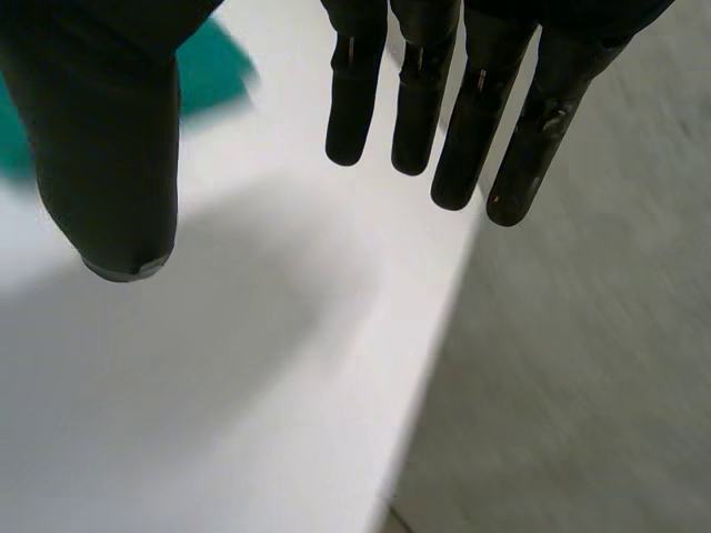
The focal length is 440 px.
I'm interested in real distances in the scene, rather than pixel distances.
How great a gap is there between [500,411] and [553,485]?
0.696 ft

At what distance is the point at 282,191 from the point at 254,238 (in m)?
0.05

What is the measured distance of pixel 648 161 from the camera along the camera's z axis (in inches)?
22.07

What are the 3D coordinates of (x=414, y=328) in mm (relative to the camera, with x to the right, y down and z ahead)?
(48, 49, 330)

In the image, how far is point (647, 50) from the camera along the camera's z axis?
1.674 ft

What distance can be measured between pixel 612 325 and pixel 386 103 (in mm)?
498

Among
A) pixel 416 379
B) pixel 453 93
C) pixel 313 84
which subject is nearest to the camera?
pixel 416 379

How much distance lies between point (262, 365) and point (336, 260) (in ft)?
0.32

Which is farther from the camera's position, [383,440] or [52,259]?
[383,440]

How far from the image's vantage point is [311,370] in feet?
0.79

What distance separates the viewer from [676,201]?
0.57 meters

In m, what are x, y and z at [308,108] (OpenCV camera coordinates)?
(-0.035, -0.127, 0.358)

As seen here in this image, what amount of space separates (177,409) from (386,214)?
23.9cm

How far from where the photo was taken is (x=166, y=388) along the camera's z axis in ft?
0.60

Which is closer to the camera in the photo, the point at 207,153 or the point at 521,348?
the point at 207,153

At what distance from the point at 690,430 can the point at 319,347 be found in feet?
2.54

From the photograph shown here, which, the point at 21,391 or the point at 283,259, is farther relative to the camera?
the point at 283,259

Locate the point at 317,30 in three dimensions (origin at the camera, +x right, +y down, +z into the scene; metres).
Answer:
(-0.036, -0.241, 0.452)

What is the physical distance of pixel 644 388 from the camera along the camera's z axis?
0.71m

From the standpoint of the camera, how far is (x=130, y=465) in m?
0.17

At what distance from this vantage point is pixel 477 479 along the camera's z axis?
956 millimetres

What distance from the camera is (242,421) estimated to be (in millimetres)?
203

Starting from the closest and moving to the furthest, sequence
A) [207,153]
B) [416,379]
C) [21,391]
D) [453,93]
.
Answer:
[21,391], [207,153], [416,379], [453,93]
